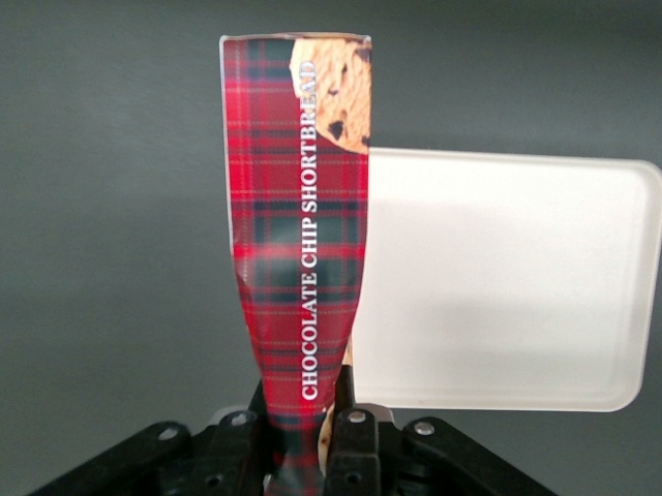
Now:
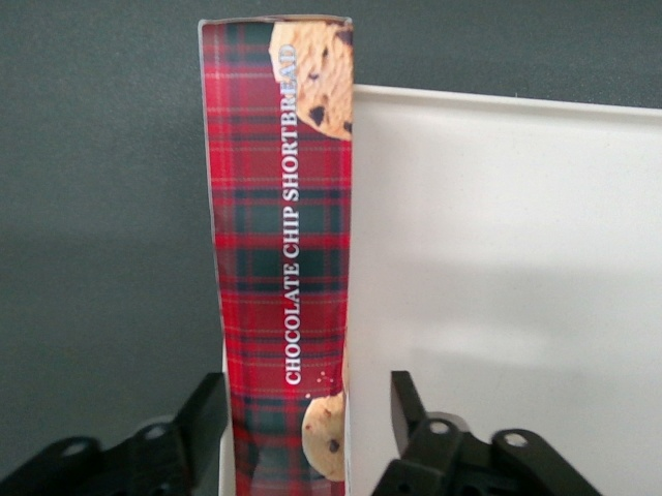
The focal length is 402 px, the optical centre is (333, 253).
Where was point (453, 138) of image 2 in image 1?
[402, 172]
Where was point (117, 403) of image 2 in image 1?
[234, 312]
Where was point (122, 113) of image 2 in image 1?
hidden
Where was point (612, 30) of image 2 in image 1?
[471, 122]
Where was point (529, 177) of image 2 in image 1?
[439, 189]
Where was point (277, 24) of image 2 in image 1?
moved
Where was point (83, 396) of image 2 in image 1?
[216, 309]
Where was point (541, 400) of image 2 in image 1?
[453, 302]
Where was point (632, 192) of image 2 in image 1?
[488, 196]
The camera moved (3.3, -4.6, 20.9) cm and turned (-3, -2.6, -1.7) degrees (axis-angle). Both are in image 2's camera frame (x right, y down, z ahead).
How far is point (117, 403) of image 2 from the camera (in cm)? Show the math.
Same point in image 1: (234, 312)
Lens distortion: small
With the camera's turn undone = (234, 312) rotated by (3, 2.6, 1.7) degrees = (252, 288)
Disparity in x = 252 - 117 = 135 px
Pixels from centre = 252 - 333 = -81 px
Depth = (focal length * move right - pixels from centre * move ahead) / disparity = (402 * 3.3 - (-81) * 20.9) / 135 = (1326.6 - (-1692.9)) / 135 = 3019.5 / 135 = 22.4 cm
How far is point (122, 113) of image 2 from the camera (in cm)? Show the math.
Same point in image 1: hidden, so can't triangulate
Estimated depth ≈ 19.4 cm
